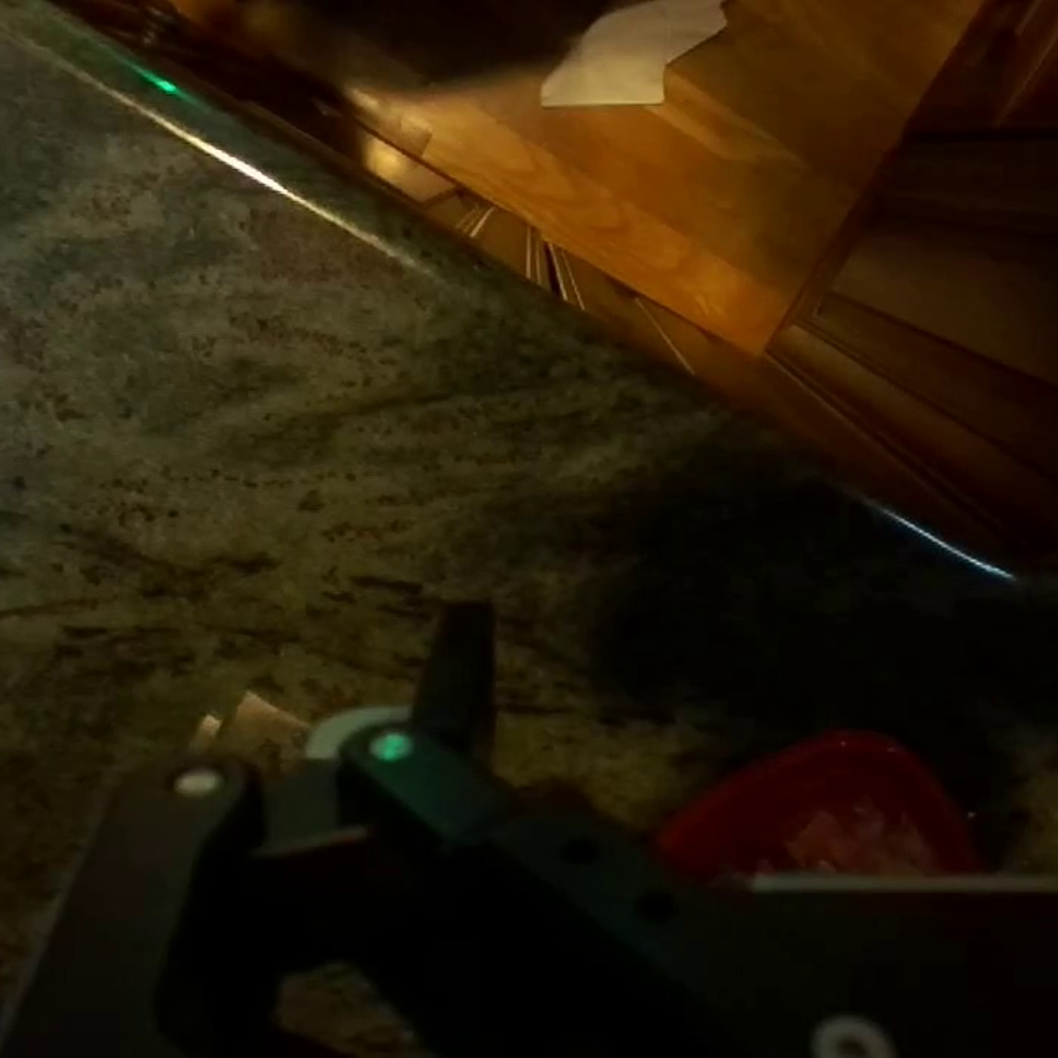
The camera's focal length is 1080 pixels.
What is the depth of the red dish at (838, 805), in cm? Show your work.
Actual span ≈ 13.1 cm
Edges: (684, 809), (950, 801)
Span in the image = √((950 − 684)² + (809 − 801)²) = 266 px
Distance from the camera = focal length × actual span ÷ span in the image = 1080 × 13.1 ÷ 266 = 53.2 cm
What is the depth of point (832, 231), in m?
1.359
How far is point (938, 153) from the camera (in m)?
1.097
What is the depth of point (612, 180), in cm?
133.0
